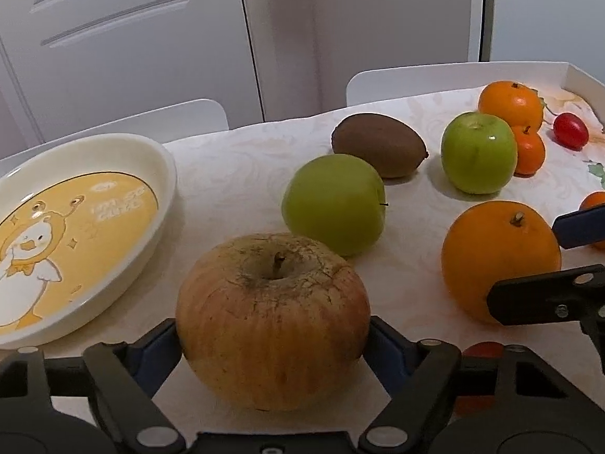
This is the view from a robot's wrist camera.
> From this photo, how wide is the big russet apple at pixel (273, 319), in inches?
2.6 inches.
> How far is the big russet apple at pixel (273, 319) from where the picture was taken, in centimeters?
11.4 centimeters.
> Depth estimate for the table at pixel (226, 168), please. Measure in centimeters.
28.7 centimeters.
